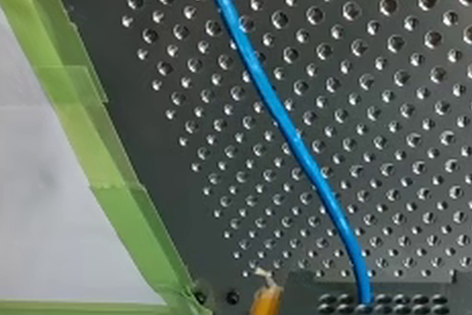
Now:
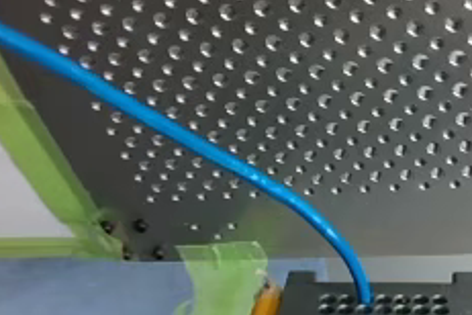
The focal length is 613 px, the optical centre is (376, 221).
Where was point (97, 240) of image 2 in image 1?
[188, 308]
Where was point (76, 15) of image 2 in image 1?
[199, 112]
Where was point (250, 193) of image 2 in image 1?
[341, 271]
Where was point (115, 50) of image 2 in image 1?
[232, 143]
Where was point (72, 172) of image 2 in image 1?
[174, 248]
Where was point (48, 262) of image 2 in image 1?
out of view
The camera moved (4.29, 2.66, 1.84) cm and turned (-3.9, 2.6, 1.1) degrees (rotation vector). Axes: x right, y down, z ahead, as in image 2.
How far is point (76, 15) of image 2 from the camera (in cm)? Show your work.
Same point in image 1: (199, 112)
Lens distortion: small
Corrected for the turn = (199, 112) rotated by (3.9, -2.6, -1.1) degrees = (163, 70)
Disparity in x = 163 - 76 = 87 px
Pixels from centre = 163 - 376 = -213 px
Depth = (focal length × move right - pixels from centre × move ahead) / disparity = (613 × 4.29 - (-213) × 1.84) / 87 = (2629.77 - (-391.92)) / 87 = 3021.69 / 87 = 34.7 cm
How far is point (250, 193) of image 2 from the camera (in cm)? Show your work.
Same point in image 1: (341, 271)
Lens distortion: small
Corrected for the turn = (341, 271) rotated by (3.9, -2.6, -1.1) degrees = (314, 230)
Disparity in x = 314 - 250 = 64 px
Pixels from centre = 314 - 376 = -62 px
Depth = (focal length × move right - pixels from centre × move ahead) / disparity = (613 × 4.29 - (-62) × 1.84) / 64 = (2629.77 - (-114.08)) / 64 = 2743.85 / 64 = 42.9 cm
